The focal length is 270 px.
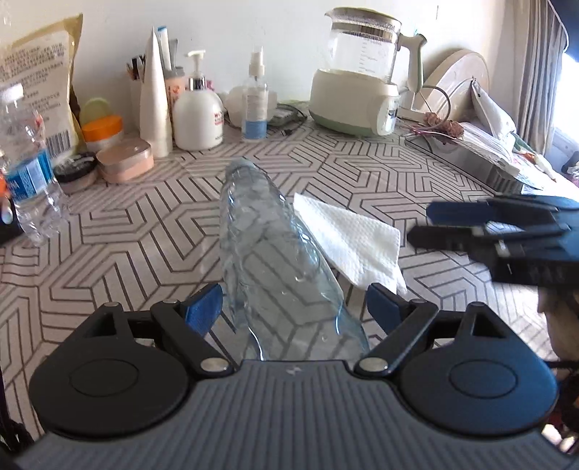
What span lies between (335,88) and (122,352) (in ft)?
1.487

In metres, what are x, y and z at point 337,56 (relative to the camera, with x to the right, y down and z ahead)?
(0.077, -0.300, 0.391)

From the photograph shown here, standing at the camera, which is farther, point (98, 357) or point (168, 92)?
point (168, 92)

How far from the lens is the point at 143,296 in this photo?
0.165m

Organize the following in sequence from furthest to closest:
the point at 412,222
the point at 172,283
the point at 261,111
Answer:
the point at 261,111 → the point at 412,222 → the point at 172,283

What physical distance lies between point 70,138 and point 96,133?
42 mm

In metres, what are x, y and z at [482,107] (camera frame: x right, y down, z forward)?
(1.202, -0.782, 1.256)

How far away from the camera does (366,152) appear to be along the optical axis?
0.390 metres

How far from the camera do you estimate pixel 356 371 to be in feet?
0.197

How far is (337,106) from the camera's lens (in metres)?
0.415

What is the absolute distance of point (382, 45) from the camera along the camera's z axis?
352 mm

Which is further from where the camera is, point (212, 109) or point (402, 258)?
point (212, 109)

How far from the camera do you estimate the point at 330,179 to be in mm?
313

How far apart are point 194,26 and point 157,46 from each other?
0.189m

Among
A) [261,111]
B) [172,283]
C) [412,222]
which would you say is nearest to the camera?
[172,283]

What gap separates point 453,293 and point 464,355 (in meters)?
0.161

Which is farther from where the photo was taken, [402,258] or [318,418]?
[402,258]

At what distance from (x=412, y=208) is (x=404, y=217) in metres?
0.027

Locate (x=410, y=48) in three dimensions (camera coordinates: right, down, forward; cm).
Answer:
(21.5, -33.4, 37.5)

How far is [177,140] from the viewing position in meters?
0.352

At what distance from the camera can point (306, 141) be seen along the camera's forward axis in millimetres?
401

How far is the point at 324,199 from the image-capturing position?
0.279 meters

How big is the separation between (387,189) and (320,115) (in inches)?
8.54
